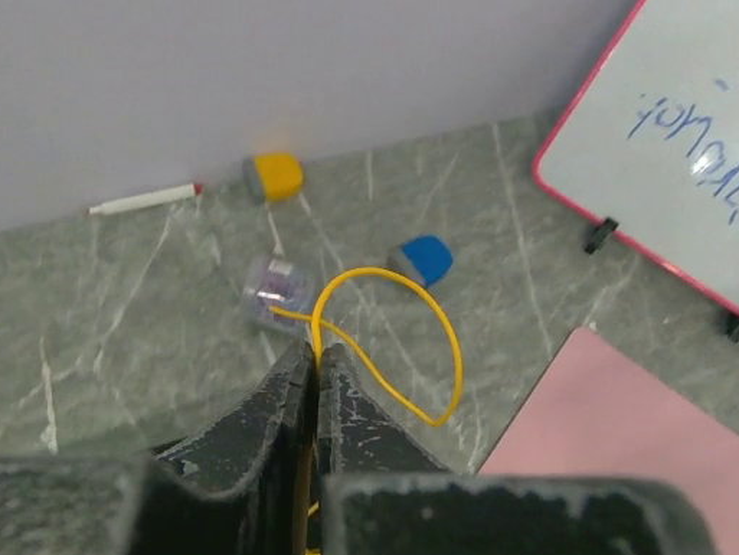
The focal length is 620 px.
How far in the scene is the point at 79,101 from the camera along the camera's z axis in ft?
1.585

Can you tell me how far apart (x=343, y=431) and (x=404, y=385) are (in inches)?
18.27

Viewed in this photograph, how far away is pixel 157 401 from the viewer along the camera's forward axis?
0.511 m

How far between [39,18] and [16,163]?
0.469 ft

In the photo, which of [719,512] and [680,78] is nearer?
[719,512]

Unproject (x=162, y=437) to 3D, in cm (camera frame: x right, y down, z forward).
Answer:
(-16.9, 13.0, 49.7)

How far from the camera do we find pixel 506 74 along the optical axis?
0.645 metres

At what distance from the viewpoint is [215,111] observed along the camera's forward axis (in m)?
0.544

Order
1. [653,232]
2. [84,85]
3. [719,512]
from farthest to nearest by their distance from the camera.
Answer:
[653,232] → [719,512] → [84,85]

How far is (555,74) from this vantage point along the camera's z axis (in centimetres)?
67.6

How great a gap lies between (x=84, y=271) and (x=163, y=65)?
0.201 m

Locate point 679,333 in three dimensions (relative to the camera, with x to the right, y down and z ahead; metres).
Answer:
(0.297, 0.054, 0.606)

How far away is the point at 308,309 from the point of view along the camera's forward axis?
0.557 meters

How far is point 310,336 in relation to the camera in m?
0.553

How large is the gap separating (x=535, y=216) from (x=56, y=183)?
0.462 m

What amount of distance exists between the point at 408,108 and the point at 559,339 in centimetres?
27.2

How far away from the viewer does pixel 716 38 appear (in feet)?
1.802

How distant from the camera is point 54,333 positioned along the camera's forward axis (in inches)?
20.64

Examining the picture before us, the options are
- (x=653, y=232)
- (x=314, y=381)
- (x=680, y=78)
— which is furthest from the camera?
(x=653, y=232)

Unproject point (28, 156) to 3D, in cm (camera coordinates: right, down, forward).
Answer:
(-28.6, -10.1, 50.8)

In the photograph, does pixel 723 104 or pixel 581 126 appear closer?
pixel 723 104

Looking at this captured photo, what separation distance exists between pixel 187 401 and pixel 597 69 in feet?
1.572

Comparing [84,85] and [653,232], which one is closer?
[84,85]
